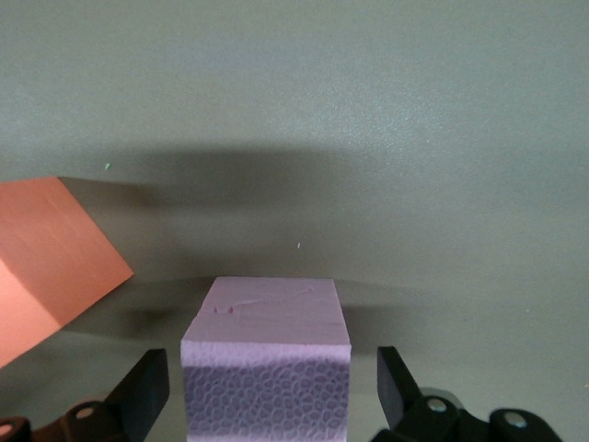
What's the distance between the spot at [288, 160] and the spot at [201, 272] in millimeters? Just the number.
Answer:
73
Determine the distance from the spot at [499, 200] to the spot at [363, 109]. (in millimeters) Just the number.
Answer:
82
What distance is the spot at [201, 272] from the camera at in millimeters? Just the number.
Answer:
186
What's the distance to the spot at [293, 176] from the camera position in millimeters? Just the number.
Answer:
176
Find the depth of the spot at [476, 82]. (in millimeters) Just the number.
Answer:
166
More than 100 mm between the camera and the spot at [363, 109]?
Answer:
Yes.
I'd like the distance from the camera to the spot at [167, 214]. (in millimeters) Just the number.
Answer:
180
